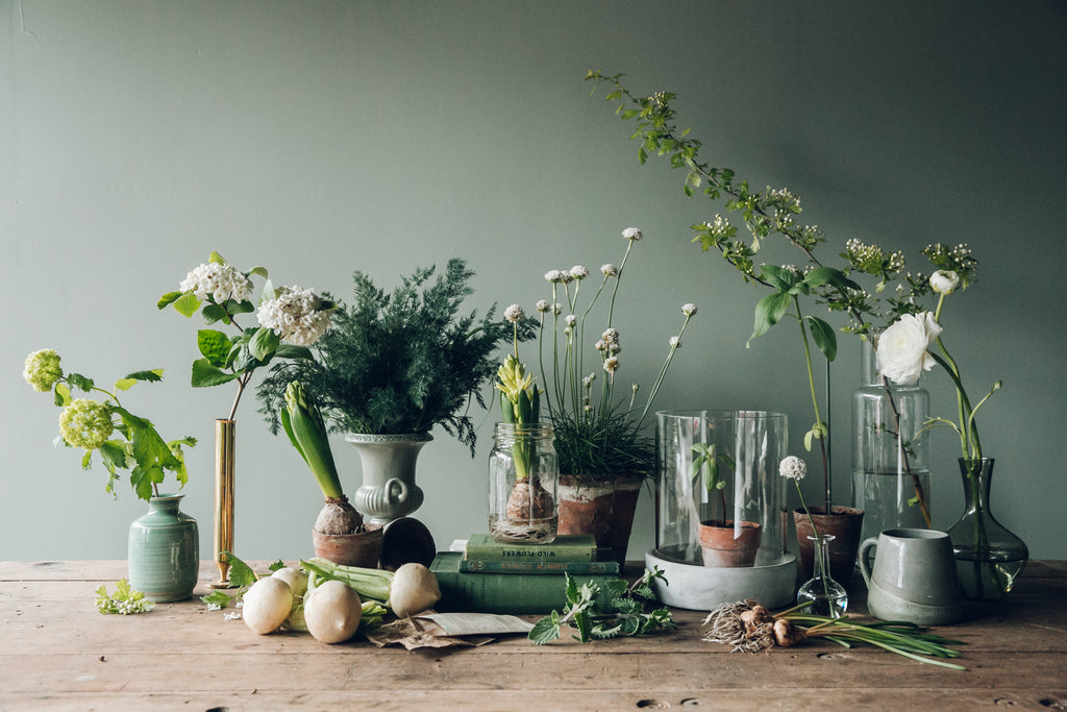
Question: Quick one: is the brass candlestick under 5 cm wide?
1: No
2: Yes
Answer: 2

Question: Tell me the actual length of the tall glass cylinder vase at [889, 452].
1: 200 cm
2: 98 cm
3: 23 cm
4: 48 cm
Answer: 3

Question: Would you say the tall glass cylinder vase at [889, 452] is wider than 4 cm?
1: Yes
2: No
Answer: 1

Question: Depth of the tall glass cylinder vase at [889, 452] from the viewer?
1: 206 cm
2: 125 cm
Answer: 2

